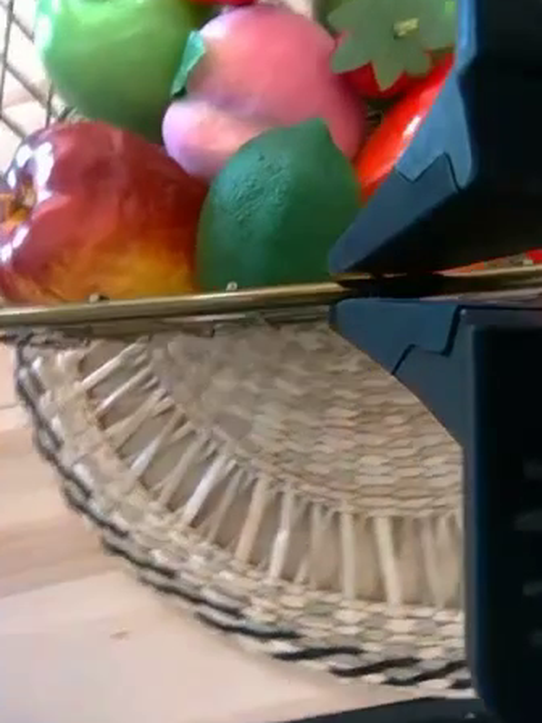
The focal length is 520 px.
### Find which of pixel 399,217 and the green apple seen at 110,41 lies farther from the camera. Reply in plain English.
Of pixel 399,217 and the green apple seen at 110,41, the one with the larger depth is the green apple seen at 110,41.

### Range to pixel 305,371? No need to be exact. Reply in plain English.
Pixel 305,371 appears at a camera distance of 0.24m.

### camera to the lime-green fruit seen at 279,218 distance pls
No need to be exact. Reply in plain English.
The lime-green fruit seen at 279,218 sits 0.17m from the camera.

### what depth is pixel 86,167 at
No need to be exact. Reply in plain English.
The distance between the lens and pixel 86,167 is 0.17m.

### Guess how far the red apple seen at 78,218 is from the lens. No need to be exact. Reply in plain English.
In this image, the depth of the red apple seen at 78,218 is roughly 0.17m.

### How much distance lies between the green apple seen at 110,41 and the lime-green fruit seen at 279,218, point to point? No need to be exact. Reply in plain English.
Measured in 3D, the distance from the green apple seen at 110,41 to the lime-green fruit seen at 279,218 is 0.10m.

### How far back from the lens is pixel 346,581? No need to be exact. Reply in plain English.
The camera sees pixel 346,581 at a depth of 0.23m.

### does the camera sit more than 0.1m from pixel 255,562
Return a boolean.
True

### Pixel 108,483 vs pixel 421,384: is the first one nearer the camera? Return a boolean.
False

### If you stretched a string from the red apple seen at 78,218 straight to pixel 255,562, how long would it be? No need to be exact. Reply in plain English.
The direct distance between the red apple seen at 78,218 and pixel 255,562 works out to 0.16m.

